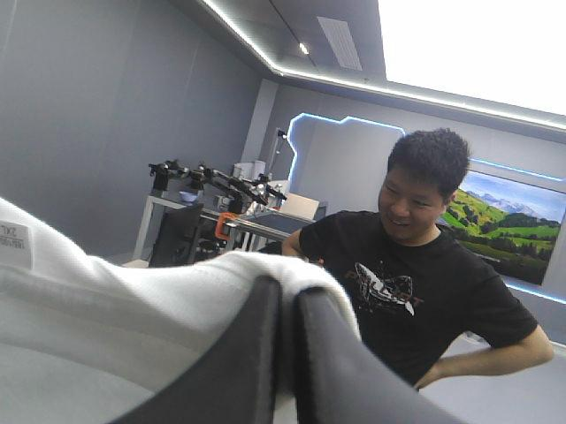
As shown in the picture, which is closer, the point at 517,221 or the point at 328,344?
the point at 328,344

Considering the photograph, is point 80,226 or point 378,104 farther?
point 378,104

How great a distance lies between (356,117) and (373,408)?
6.919 m

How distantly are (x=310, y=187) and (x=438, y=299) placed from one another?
5629 millimetres

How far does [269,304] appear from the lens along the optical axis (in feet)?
0.325

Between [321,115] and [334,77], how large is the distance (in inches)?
24.06

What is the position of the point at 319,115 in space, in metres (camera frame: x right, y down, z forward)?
(0.594, -1.198, 6.854)

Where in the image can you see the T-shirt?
[105,291]

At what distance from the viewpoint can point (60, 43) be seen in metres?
3.211

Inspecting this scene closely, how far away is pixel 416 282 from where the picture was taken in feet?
3.631

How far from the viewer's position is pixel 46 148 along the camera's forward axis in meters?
3.268

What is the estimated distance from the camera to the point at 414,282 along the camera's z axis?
110.8 cm

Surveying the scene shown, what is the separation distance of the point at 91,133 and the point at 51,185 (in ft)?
1.800

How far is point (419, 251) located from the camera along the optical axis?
112.3cm

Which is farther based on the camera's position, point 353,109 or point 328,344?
point 353,109

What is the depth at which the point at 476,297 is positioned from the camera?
3.493ft

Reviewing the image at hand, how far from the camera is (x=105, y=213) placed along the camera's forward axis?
4.076 meters

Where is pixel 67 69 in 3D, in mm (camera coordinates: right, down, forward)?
(-1605, -917, 3304)
